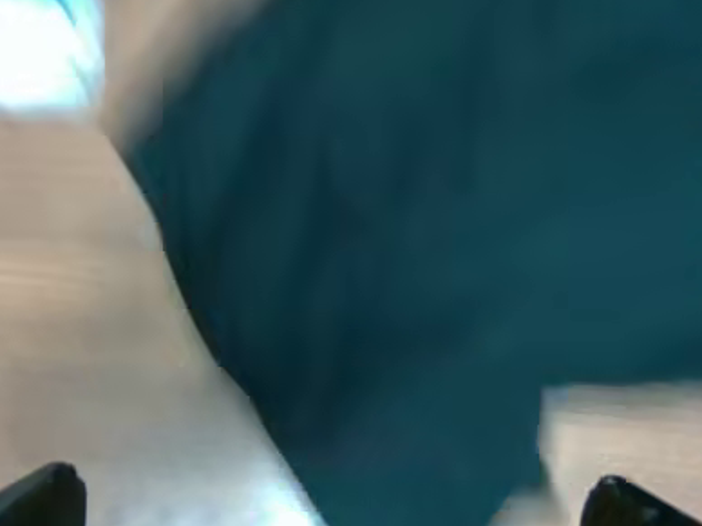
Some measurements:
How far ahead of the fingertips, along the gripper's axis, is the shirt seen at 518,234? The shirt seen at 518,234 is 272 mm ahead.
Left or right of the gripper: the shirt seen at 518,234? For the shirt seen at 518,234, it's right.
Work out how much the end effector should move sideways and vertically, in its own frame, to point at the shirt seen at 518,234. Go 112 mm right and 58 mm down.
